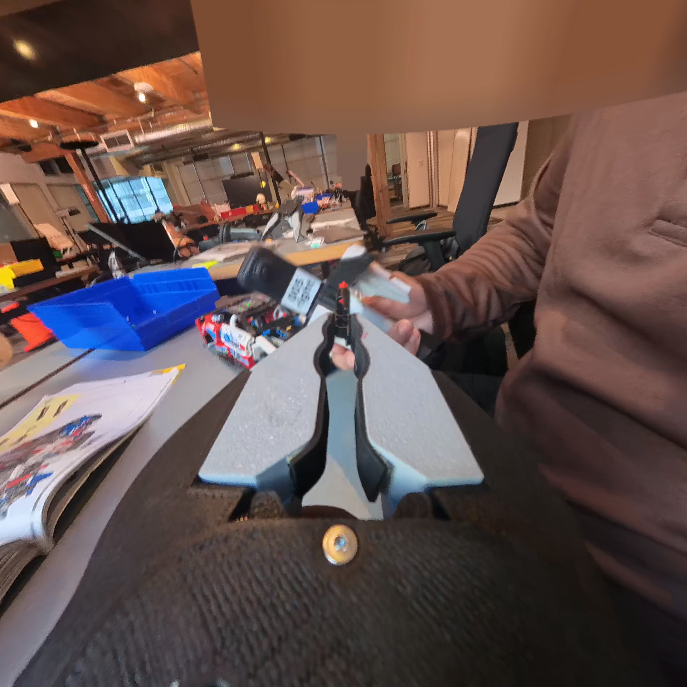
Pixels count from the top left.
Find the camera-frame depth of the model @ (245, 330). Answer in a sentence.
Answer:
I'd say 39.6 cm.
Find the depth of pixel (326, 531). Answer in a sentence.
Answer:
I'd say 5.2 cm.
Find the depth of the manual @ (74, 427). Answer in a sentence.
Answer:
I'd say 34.1 cm.
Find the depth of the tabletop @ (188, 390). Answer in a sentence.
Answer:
I'd say 37.6 cm.
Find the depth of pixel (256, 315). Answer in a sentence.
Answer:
I'd say 43.3 cm.
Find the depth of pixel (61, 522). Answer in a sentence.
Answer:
I'd say 23.0 cm.
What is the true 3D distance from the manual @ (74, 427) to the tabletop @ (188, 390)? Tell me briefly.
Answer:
Around 12.7 cm.
